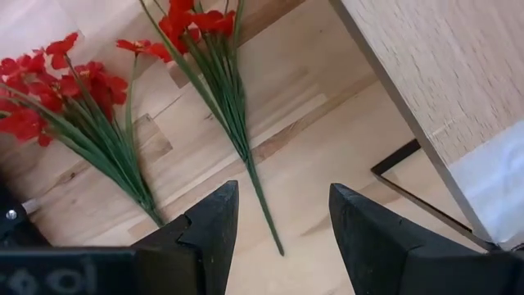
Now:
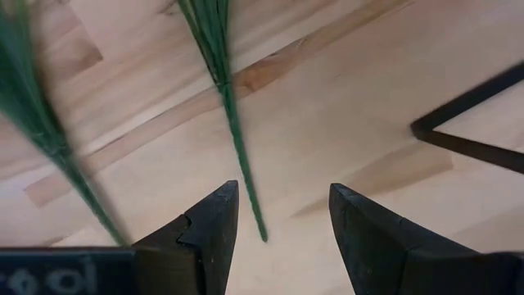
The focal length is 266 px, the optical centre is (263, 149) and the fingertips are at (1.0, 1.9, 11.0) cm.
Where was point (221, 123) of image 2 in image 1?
[246, 180]
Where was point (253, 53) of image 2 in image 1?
[262, 136]
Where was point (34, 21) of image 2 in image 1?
[135, 131]
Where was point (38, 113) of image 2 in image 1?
[139, 183]
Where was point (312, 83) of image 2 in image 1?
[301, 150]
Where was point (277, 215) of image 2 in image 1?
[290, 235]
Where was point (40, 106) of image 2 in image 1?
[139, 178]
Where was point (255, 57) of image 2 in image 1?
[264, 138]
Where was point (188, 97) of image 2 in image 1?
[225, 166]
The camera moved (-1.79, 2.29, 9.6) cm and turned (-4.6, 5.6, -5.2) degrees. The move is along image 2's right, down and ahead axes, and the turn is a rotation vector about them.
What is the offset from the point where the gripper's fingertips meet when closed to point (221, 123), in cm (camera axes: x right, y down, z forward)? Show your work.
Same point in image 1: (246, 180)
Lens distortion: small
Corrected for the turn = (246, 180) rotated by (4.6, -5.6, 5.2) degrees = (218, 156)
Shift in y = 156 - 123 = 33 px
Pixels from centre = 156 - 149 = 7 px
Depth = (focal length * move down - pixels from centre * move ahead) / shift = (266 * 2.29 - 7 * 9.6) / 33 = (609.14 - 67.2) / 33 = 541.94 / 33 = 16.4 cm
Right of the camera = (x - centre x) * depth / focal length = (221 - 263) * 16.4 / 266 = -2.6 cm
Down from the camera = (y - centre y) * depth / focal length = (123 - 149) * 16.4 / 266 = -1.6 cm
From the fingertips = (right, down, depth) - fingertips = (-2.6, -1.6, 16.4) - (1.0, 1.9, 11.0) = (-3.6, -3.5, 5.4) cm
Between the fingers? no
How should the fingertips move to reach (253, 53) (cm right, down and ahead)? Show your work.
Same point in image 1: (262, 136)
Lens distortion: small
Corrected for the turn = (262, 136) rotated by (4.6, -5.6, 5.2) degrees = (238, 113)
Shift in y = 113 - 53 = 60 px
Pixels from centre = 113 - 149 = -36 px
Depth = (focal length * move down - pixels from centre * move ahead) / shift = (266 * 2.29 - (-36) * 9.6) / 60 = (609.14 - (-345.6)) / 60 = 954.74 / 60 = 15.9 cm
Right of the camera = (x - centre x) * depth / focal length = (253 - 263) * 15.9 / 266 = -0.6 cm
Down from the camera = (y - centre y) * depth / focal length = (53 - 149) * 15.9 / 266 = -5.7 cm
From the fingertips = (right, down, depth) - fingertips = (-0.6, -5.7, 15.9) - (1.0, 1.9, 11.0) = (-1.6, -7.6, 4.9) cm
Between the fingers? no
